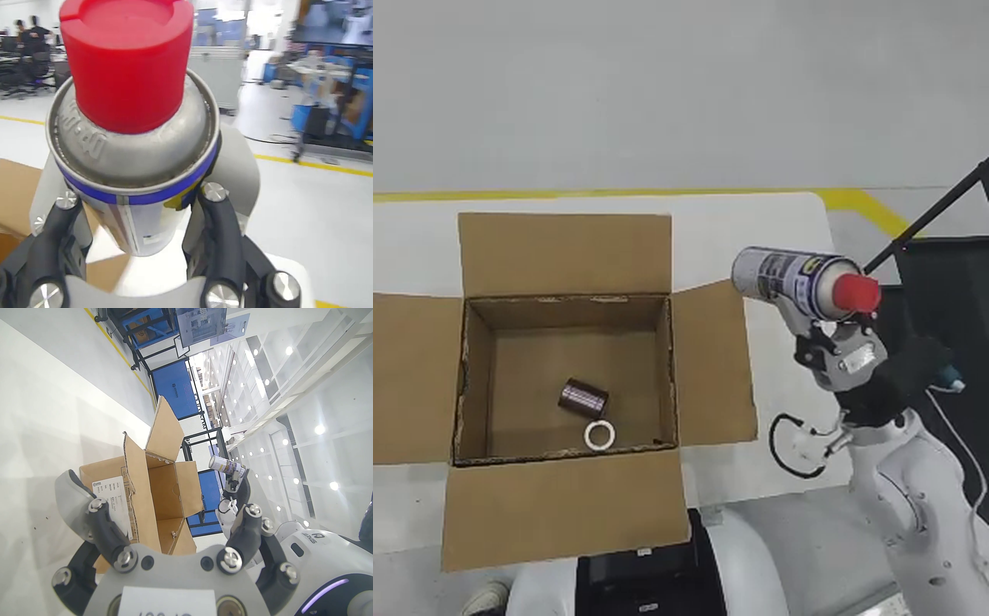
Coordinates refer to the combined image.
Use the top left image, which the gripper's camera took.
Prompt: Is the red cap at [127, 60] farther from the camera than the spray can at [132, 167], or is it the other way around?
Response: the spray can

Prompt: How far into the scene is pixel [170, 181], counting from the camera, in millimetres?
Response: 72 millimetres

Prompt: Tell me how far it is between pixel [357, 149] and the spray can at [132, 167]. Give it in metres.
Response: 2.999 metres

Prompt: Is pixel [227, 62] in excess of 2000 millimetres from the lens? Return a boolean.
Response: true

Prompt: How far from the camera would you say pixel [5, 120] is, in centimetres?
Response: 255.9 centimetres

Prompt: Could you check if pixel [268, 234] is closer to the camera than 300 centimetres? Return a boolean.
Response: true

